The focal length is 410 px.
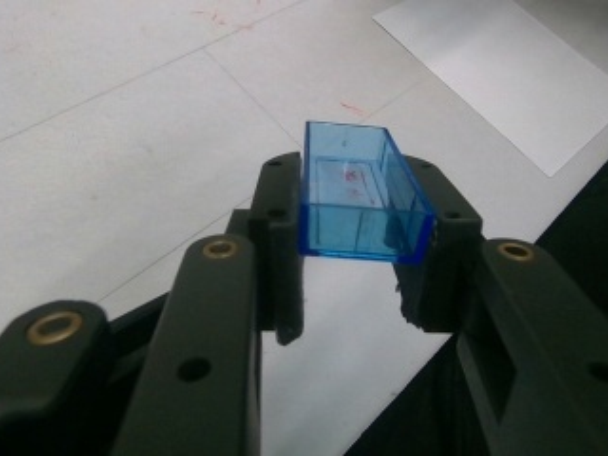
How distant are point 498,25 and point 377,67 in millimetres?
104

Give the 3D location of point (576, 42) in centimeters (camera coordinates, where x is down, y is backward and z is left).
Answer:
(-13.0, -28.0, -19.1)

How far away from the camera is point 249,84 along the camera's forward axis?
227mm

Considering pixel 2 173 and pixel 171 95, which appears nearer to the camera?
pixel 2 173

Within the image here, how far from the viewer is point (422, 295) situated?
89 millimetres

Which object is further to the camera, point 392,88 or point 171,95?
point 392,88

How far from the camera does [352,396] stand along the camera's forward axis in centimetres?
16.6

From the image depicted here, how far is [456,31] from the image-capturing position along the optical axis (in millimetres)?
269

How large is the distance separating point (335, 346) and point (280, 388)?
0.028m

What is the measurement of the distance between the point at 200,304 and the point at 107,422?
0.022 meters

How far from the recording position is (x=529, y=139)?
0.236m

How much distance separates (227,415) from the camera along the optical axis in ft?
0.158

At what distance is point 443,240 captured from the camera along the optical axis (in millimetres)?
84

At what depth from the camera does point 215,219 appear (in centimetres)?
19.1

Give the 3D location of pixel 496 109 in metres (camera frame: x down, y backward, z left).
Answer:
(-0.071, -0.243, -0.116)

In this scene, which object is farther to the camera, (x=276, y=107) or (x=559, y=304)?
(x=276, y=107)

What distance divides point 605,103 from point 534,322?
10.69 inches

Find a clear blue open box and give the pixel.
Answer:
(361, 194)
